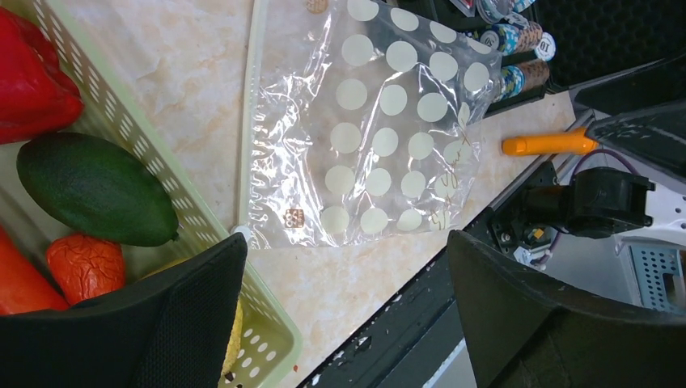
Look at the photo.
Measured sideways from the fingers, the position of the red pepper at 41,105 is 17 cm left.
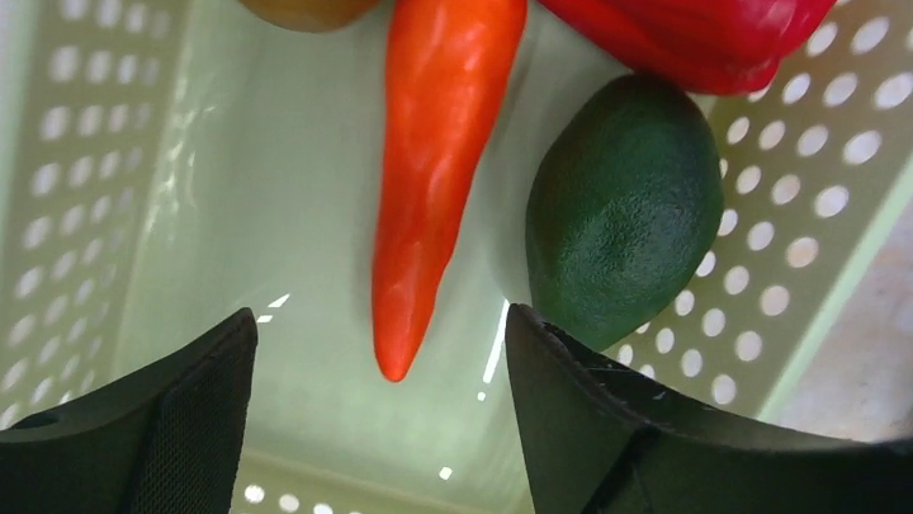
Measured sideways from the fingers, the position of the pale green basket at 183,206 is 8 cm left.
